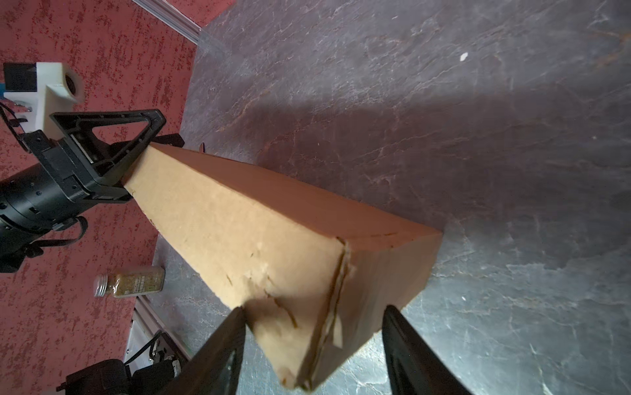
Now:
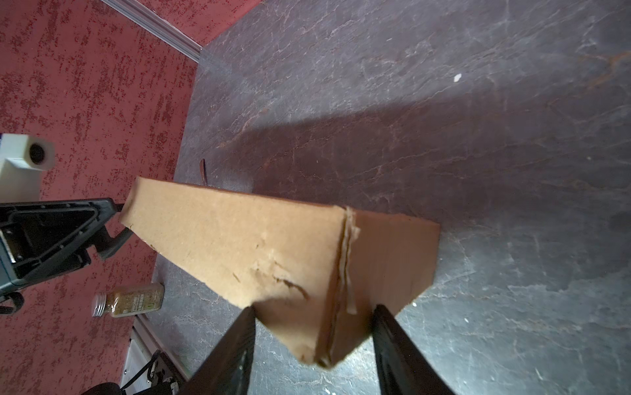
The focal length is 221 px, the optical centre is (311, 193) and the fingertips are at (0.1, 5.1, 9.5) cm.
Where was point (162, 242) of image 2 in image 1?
[161, 219]
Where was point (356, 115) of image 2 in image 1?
[358, 97]
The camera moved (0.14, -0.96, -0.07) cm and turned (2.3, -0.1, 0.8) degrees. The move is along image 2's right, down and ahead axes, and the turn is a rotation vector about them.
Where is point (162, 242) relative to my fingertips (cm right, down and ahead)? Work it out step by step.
Match in image 1: (161, 219)
Lens distortion: small, but non-square pixels can throw off triangulation
Estimated depth ~ 17.1 cm
Right of the camera ~ -11.6 cm
Down from the camera ~ 3.5 cm
From the fingertips = (right, down, depth) - fingertips = (-11.6, 3.5, 17.1) - (0.1, 5.1, 9.5) = (-11.7, -1.6, 7.6) cm
Would closing now pinch that exact spot? no
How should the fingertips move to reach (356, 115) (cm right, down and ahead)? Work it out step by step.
Match in image 1: (358, 97)
Lens distortion: small
Corrected for the turn = (358, 97) rotated by (-2.3, 0.1, -0.8) degrees = (356, 107)
Disparity in y = 107 - 115 = -8 px, too small to triangulate
Estimated depth ~ 27.6 cm
Right of the camera ~ 5.6 cm
Down from the camera ~ -9.0 cm
From the fingertips = (right, down, depth) - fingertips = (5.6, -9.0, 27.6) - (0.1, 5.1, 9.5) = (5.5, -14.1, 18.1) cm
Would closing now pinch that exact spot? no
